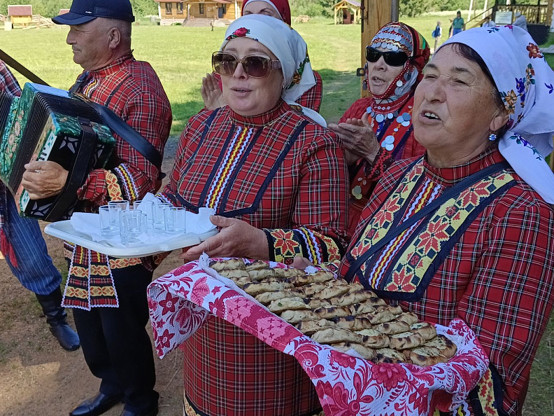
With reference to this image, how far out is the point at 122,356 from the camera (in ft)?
10.4

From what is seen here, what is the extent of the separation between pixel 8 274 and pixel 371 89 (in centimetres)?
425

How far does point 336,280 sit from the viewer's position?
1.64 m

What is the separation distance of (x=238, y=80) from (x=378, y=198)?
0.68 m

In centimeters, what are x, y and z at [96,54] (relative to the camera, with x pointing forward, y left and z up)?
(295, 93, 80)

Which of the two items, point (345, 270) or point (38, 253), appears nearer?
point (345, 270)

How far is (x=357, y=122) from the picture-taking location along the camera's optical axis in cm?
288

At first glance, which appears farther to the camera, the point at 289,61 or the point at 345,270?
the point at 289,61

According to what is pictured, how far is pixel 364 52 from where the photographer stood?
5440mm

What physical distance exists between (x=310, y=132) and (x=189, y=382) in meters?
1.02

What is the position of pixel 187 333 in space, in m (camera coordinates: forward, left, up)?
(1.79, 0.28, -0.39)

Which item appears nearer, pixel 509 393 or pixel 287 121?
pixel 509 393

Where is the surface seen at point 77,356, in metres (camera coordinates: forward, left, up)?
(4.29, 1.48, -1.09)

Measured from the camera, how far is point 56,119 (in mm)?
2344

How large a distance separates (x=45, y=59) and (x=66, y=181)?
24.3m

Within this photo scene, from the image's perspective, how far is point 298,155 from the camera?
2059mm

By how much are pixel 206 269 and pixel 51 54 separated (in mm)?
27542

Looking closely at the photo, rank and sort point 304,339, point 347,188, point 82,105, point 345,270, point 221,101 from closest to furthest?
point 304,339 → point 345,270 → point 347,188 → point 82,105 → point 221,101

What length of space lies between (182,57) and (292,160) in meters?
25.1

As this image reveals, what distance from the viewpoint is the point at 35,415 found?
12.0 feet

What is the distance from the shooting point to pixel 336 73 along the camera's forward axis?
752 inches

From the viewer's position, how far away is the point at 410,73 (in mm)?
3109

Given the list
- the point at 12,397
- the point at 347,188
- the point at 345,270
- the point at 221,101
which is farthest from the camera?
the point at 12,397
